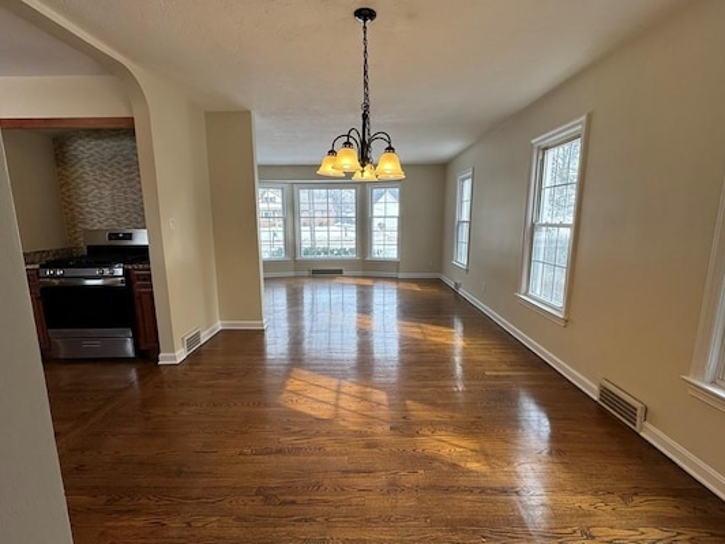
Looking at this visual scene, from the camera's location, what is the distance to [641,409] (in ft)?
7.05

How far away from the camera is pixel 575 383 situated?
2.82 meters

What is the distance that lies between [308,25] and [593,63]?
206 cm

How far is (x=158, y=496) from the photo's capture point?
5.65 feet

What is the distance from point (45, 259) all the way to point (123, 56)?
2312 mm

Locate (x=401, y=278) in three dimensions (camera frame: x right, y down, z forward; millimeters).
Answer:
(860, 169, 7804)

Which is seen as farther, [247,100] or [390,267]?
[390,267]

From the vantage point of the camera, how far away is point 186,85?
3.17 m

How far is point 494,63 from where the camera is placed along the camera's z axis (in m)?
2.65

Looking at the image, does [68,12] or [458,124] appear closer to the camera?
[68,12]

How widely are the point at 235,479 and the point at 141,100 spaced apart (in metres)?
2.88

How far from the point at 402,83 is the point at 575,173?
5.45 feet

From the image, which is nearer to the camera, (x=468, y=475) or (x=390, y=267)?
(x=468, y=475)

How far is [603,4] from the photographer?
192cm

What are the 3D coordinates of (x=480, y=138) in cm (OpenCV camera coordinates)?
(170, -191, 515)

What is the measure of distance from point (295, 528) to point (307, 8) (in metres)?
2.60

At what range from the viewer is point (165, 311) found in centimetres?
325

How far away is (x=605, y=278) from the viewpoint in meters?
2.54

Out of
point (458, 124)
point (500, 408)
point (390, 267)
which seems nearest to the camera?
point (500, 408)

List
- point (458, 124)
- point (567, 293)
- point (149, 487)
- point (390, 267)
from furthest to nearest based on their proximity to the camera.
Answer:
point (390, 267)
point (458, 124)
point (567, 293)
point (149, 487)

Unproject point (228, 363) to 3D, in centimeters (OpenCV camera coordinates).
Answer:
(-125, 86, 330)

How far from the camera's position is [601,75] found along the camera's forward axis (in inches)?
101

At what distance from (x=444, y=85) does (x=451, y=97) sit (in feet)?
1.16
